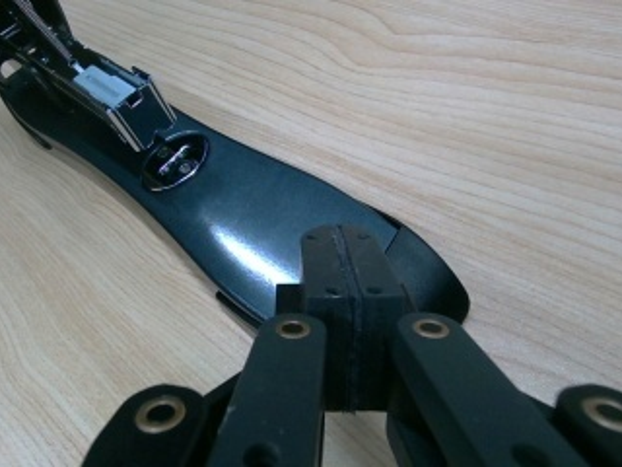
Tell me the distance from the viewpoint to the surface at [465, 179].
14.0 cm
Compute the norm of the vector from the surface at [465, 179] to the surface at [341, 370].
8.8 cm
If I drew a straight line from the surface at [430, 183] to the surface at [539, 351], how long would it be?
6.0 cm
